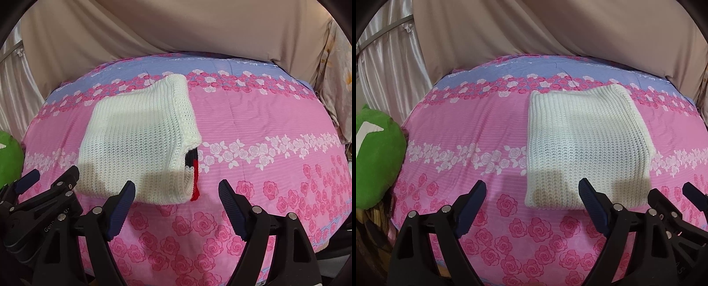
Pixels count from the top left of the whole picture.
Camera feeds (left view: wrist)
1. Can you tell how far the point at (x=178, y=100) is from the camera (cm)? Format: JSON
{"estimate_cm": 22.4}
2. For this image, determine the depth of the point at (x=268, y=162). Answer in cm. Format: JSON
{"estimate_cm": 22.0}
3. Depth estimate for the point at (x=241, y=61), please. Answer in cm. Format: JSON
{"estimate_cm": 43.3}
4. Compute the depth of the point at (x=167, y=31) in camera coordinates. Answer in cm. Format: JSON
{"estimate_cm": 38.4}
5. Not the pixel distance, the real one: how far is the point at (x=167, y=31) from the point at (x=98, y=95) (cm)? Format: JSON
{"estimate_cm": 35.5}
